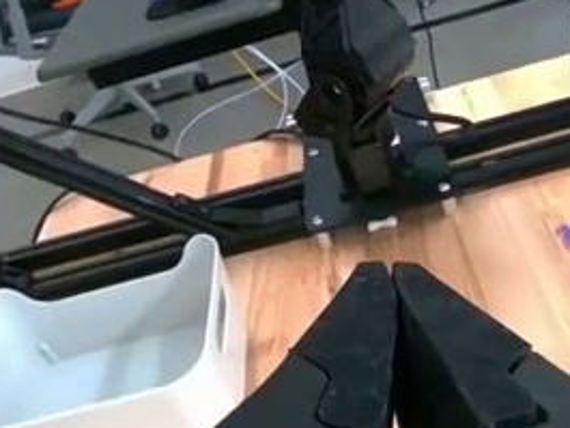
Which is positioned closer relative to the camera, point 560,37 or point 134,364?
point 134,364

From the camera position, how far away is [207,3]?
968 millimetres

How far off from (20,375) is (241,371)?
18.0 centimetres

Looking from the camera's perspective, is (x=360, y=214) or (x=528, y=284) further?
(x=360, y=214)

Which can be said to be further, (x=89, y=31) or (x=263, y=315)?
(x=89, y=31)

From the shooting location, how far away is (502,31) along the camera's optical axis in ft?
8.386

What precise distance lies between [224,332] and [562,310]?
223mm

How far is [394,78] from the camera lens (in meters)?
0.521

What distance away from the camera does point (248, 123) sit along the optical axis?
2.636m

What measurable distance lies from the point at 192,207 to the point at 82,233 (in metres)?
0.145

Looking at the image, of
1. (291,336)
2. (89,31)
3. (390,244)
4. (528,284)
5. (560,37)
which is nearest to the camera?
(528,284)

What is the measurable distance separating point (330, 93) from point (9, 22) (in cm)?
233.1

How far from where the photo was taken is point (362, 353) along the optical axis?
0.243ft

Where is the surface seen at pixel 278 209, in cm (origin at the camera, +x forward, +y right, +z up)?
(60.9, -0.4, 0.4)

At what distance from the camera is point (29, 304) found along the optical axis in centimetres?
54.4

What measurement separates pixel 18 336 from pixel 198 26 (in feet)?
1.711

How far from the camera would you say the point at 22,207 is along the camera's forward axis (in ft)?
8.267

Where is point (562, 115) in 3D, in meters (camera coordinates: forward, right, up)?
(0.589, 0.243, 0.086)

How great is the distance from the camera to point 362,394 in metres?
0.065

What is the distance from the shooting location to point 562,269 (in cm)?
47.8

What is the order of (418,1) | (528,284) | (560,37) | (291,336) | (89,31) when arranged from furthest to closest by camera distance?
(418,1), (560,37), (89,31), (291,336), (528,284)

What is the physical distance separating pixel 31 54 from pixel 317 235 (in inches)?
91.40

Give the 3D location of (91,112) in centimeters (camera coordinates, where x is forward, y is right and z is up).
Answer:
(296.6, -80.8, 42.9)
